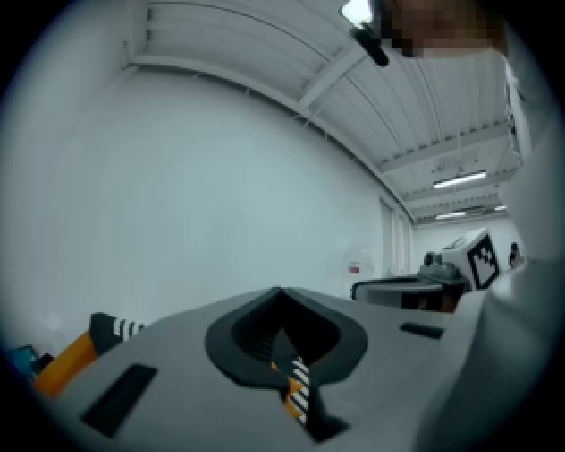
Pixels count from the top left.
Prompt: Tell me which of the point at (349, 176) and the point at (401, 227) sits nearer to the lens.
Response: the point at (349, 176)

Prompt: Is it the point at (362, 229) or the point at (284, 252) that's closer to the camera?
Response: the point at (284, 252)

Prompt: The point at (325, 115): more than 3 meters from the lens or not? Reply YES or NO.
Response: NO

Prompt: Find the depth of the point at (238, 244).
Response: 0.89 meters

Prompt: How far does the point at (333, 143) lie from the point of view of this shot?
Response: 1.73 meters

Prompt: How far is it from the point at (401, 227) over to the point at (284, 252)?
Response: 4.26 meters

